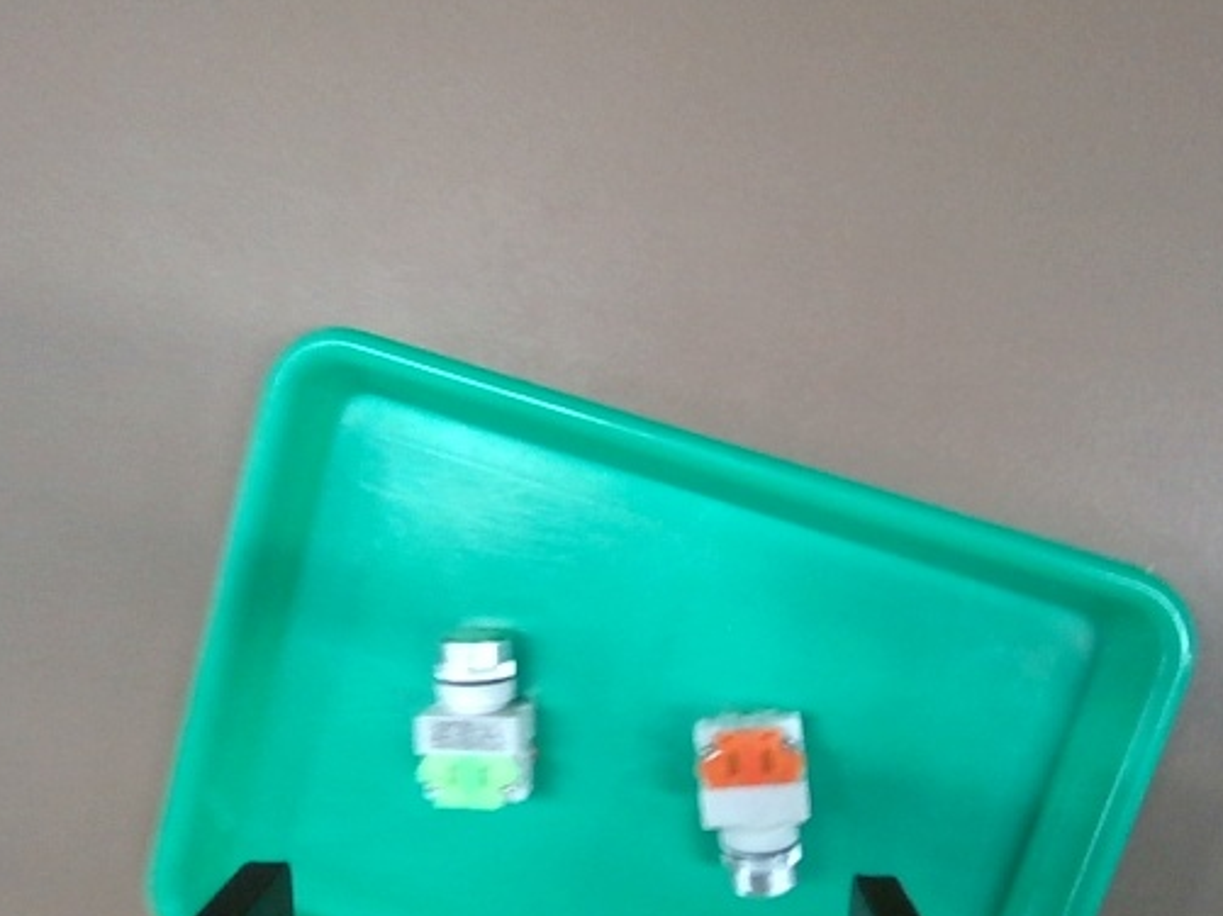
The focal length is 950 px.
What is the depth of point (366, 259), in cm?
35.5
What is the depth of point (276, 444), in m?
0.345
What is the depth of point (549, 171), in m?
0.343
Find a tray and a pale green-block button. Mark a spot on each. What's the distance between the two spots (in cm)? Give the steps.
Tray: at (649, 551), depth ≈ 35.4 cm
Pale green-block button: at (478, 736), depth ≈ 34.0 cm
Gap across the image ≈ 9.1 cm
Depth gap = 35.4 - 34.0 = 1.4 cm
Total distance = √(gap across the image² + depth gap²) = √(9.1² + 1.4²) = 9.2 cm
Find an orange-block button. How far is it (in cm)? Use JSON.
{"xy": [751, 792], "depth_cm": 32.8}
